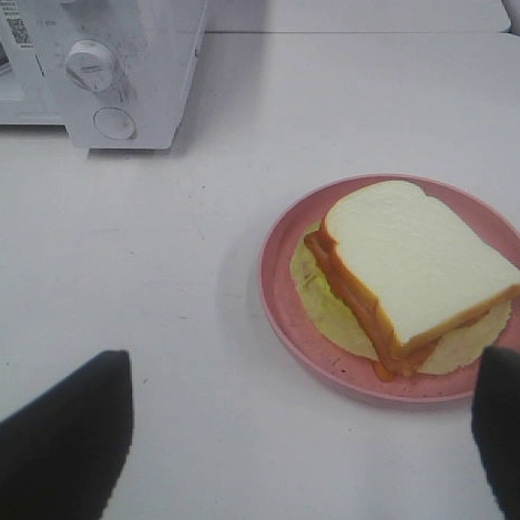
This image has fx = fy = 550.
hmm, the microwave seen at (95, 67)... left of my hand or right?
left
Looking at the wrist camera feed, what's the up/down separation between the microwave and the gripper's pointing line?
0.046 metres up
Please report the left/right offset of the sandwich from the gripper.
0.083 metres right
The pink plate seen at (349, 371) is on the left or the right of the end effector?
right
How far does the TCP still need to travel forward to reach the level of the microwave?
approx. 0.363 metres
